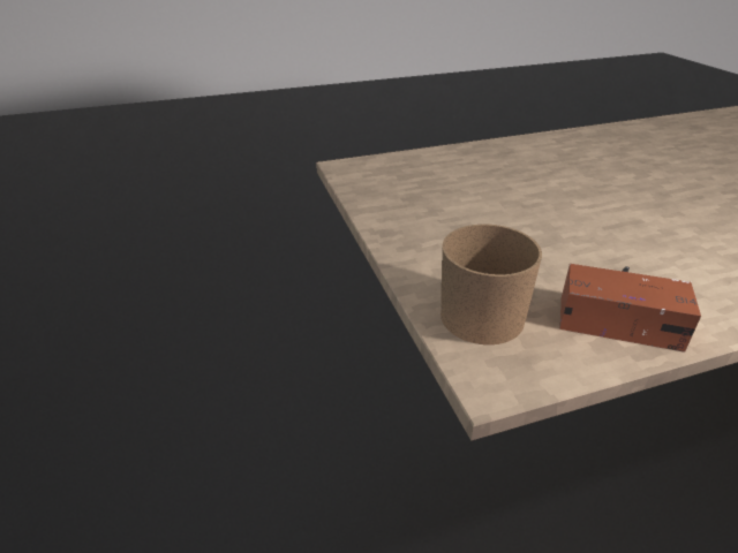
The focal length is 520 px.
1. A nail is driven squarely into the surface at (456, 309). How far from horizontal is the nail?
3°
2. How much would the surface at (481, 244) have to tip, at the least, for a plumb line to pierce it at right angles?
88°
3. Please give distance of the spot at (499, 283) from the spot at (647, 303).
21.4 centimeters
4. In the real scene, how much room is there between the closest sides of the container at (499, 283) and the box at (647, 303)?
4.8 centimeters
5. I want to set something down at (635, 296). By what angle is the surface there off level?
0°
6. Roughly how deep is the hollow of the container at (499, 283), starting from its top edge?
11.5 centimeters
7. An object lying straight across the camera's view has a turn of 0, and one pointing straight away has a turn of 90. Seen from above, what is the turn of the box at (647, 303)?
18°
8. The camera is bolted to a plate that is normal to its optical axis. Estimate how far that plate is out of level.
55°
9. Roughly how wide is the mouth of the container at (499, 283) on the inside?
12.8 centimeters
